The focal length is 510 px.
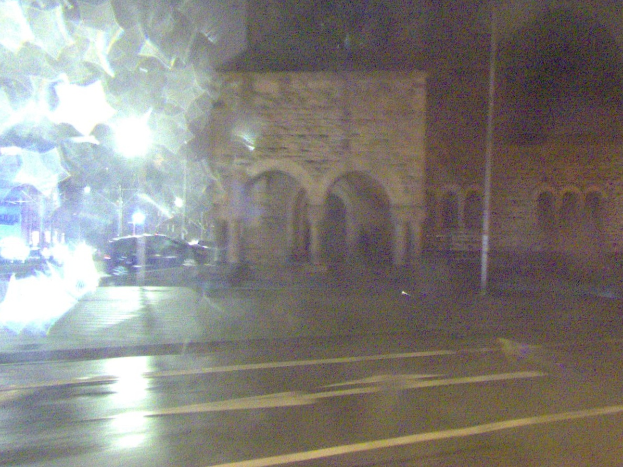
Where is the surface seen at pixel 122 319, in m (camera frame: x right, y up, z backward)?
(-3.32, -1.45, -9.07)

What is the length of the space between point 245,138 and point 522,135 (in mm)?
13476

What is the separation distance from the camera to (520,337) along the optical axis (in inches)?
339

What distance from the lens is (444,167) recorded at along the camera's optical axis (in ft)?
76.8

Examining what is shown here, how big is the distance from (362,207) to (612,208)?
11417mm

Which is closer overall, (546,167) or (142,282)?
(142,282)

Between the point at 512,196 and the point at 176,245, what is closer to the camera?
the point at 176,245

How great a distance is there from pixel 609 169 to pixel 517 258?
5.65 metres

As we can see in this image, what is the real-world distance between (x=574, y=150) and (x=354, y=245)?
430 inches

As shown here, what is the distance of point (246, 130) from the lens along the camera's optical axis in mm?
16856

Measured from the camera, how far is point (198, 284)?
14900 mm

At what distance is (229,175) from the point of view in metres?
16.8

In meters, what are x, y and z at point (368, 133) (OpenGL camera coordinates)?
(1.85, 3.11, -16.59)

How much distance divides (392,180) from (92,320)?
34.0ft

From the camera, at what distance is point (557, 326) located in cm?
993

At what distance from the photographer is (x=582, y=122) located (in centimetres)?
2363

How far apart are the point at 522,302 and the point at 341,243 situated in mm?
11553

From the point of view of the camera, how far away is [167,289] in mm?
13396

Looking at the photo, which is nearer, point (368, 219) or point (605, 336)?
point (605, 336)

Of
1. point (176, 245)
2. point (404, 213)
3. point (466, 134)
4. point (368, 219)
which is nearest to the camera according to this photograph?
point (404, 213)

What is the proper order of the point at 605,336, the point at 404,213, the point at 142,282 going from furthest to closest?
the point at 404,213 > the point at 142,282 > the point at 605,336

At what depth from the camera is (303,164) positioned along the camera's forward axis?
1675 cm

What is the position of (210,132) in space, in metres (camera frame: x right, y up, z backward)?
(-3.34, 3.21, -16.99)
